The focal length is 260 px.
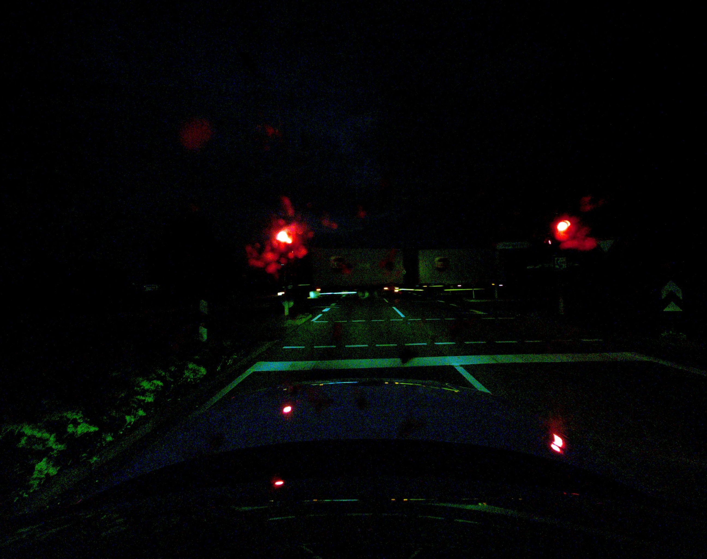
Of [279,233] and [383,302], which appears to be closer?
[279,233]

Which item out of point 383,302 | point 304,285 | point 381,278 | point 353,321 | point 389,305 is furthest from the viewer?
point 381,278

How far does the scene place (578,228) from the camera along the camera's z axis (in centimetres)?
1033

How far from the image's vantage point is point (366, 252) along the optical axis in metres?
20.7

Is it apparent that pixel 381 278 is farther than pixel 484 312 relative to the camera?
Yes

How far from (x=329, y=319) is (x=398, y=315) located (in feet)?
9.46

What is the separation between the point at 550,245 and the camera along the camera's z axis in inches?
398

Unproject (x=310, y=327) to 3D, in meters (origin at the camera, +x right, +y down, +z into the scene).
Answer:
(-1.59, 1.61, 8.77)

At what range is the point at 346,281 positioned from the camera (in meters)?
20.1

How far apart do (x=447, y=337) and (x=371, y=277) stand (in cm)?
1419

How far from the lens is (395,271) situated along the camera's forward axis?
841 inches

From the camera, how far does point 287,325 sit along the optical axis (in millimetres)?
8900

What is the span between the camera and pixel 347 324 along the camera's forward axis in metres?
8.98

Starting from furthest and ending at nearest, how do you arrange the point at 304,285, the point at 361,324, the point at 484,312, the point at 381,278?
1. the point at 381,278
2. the point at 304,285
3. the point at 484,312
4. the point at 361,324

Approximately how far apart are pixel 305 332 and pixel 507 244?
15587 millimetres

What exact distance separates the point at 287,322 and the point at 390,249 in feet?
44.4

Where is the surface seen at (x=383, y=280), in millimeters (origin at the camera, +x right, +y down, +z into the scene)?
(1988, 216, 20999)

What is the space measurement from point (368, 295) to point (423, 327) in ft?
41.7

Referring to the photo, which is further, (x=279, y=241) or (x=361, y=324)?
(x=279, y=241)

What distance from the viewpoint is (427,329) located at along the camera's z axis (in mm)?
7818

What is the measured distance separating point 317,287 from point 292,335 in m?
12.8

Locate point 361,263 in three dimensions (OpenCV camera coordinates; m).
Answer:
(0.22, -1.13, 20.52)

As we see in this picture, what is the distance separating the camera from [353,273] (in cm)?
2030
